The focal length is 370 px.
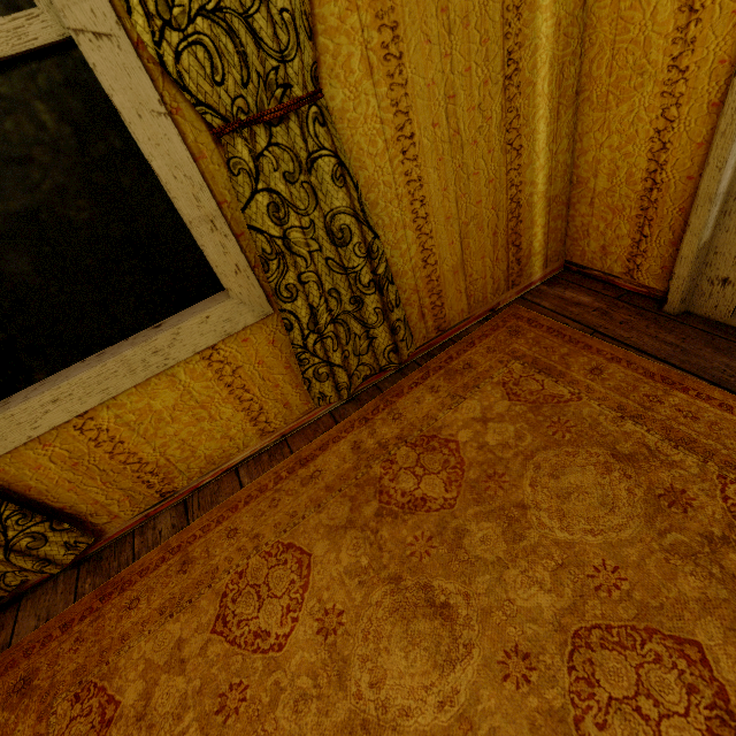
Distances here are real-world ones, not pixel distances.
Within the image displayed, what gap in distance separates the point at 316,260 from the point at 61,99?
742 mm

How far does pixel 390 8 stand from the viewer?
1.08 m

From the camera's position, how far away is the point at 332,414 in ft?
5.67

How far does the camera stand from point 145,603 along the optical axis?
1.29 meters

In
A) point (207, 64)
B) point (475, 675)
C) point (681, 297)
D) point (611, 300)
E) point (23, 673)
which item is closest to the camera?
point (207, 64)

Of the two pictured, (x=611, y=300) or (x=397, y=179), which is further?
(x=611, y=300)

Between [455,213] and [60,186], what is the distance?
133 centimetres

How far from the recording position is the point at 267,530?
1365 millimetres

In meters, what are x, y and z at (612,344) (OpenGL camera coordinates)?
(1.05, 0.10, -1.58)

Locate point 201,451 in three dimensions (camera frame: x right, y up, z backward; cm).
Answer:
(-69, -35, -152)

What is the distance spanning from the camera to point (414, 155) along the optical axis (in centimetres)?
133

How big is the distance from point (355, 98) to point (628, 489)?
148 centimetres

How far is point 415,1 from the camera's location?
43.2 inches

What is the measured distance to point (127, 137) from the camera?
3.33ft

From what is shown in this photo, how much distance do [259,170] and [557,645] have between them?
147cm

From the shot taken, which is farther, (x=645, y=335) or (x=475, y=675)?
(x=645, y=335)

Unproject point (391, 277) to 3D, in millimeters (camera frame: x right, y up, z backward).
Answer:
(92, 350, -1429)

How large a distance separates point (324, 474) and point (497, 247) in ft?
4.25

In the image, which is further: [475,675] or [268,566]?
[268,566]

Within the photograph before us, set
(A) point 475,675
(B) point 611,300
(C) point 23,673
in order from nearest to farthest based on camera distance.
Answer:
1. (A) point 475,675
2. (C) point 23,673
3. (B) point 611,300

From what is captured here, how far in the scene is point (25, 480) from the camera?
4.09 feet

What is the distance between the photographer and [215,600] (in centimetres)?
123

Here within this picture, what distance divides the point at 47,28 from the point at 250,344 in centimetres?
92
